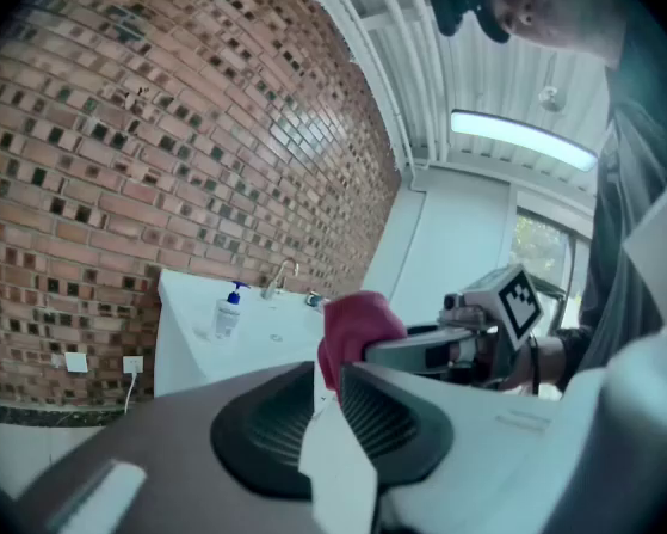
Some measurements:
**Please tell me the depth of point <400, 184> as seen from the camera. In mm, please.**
The camera is 2228 mm from point <400, 184>.

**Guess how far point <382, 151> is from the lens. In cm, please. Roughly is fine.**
It's about 157 cm away.

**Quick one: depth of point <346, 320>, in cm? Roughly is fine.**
Roughly 17 cm from the viewpoint.

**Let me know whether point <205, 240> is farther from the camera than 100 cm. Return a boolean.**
false

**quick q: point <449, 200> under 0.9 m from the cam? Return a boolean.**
false

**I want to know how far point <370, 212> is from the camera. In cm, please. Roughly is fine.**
Depth: 173 cm.

